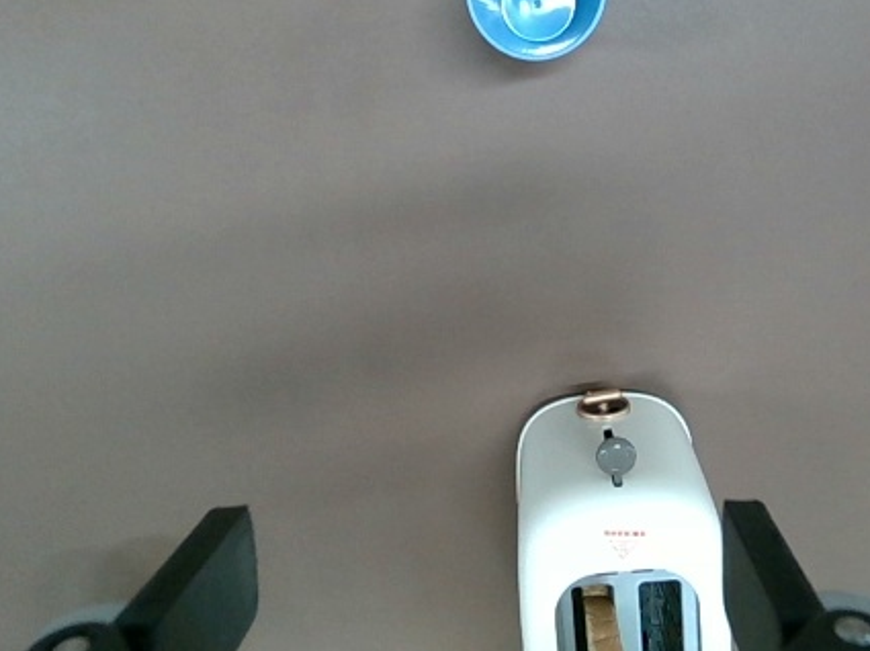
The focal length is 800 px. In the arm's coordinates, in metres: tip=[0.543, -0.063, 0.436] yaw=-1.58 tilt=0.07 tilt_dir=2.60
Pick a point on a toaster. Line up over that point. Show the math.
Toaster: pixel (619, 555)
Where the gripper would land: (541, 204)
Error right in the picture: about 0.048 m
Error up in the picture: about -0.193 m
Picture right, in the arm's axes = (cos(yaw), sin(yaw)) = (cos(-1.58), sin(-1.58)) = (-0.009, -1.000)
Picture up, in the arm's axes = (-sin(yaw), cos(yaw)) = (1.000, -0.009)
Move = error right * picture right + error up * picture up = 0.048 * (-0.009, -1.000) + (-0.193) * (1.000, -0.009) = (-0.193, -0.046) m
New position = tip + move = (0.543, -0.063) + (-0.193, -0.046) = (0.350, -0.109) m
Distance to move = sqrt((-0.193)^2 + (-0.046)^2) = 0.198 m
Lined up before the move (within 0.02 m)? 0.198 >= 0.02, so no
